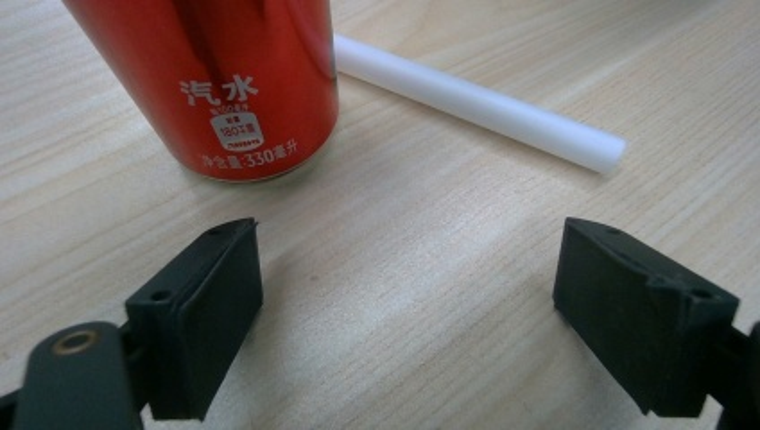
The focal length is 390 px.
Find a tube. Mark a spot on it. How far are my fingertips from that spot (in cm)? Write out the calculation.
Where the fingertips would meet: at (413, 241), depth: about 11.4 cm
Tube: at (484, 108), depth: about 12.9 cm
Forward = object depth - fingertip depth = 12.9 - 11.4 = 1.5 cm
Right of the fingertips: about 2.5 cm
Down from the fingertips: about -4.3 cm
Distance = sqrt(forward^2 + right^2 + down^2) = sqrt(1.5^2 + 2.5^2 + (-4.3)^2) = 5.2 cm
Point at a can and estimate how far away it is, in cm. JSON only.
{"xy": [223, 81], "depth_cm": 8.6}
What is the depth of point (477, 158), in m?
0.13
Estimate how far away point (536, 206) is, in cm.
11.9
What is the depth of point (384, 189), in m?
0.12
